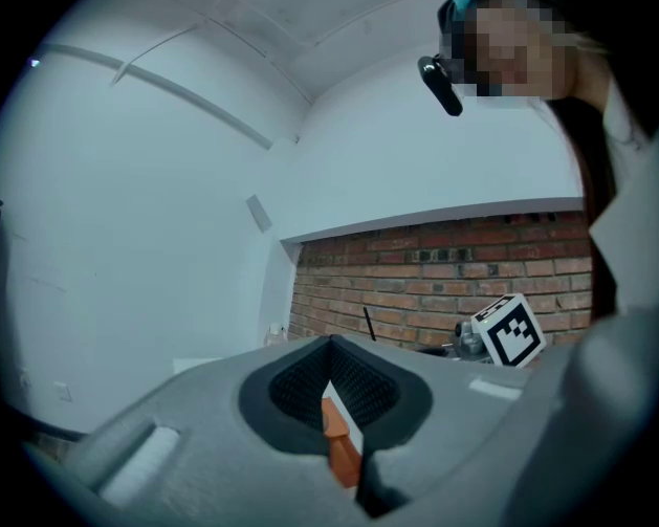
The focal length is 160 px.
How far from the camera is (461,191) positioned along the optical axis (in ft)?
1.212

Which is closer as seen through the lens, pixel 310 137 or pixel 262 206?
pixel 262 206

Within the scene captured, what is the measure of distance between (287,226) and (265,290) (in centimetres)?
39.0

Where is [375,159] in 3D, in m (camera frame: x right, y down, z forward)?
(0.199, -0.450, 0.598)

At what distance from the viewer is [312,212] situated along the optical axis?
2.555ft

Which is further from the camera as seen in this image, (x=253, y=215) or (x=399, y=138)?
(x=253, y=215)

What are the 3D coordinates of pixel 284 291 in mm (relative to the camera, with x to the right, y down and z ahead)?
(-280, 176, 956)

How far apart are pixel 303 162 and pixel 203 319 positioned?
1.147 metres

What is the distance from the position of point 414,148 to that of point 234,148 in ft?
3.472

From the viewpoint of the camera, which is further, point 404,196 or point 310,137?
point 310,137

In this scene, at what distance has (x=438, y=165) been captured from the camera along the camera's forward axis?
1.392 ft

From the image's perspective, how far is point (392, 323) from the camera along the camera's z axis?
0.572m

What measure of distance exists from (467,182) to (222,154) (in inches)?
48.90

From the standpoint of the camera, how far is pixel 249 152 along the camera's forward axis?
0.899 metres

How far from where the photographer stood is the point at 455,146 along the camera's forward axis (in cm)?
39.0

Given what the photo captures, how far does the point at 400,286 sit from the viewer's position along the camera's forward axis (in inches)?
23.06

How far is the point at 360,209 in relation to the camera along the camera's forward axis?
1.949 ft

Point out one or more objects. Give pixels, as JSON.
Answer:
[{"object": "container", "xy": [341, 444]}]
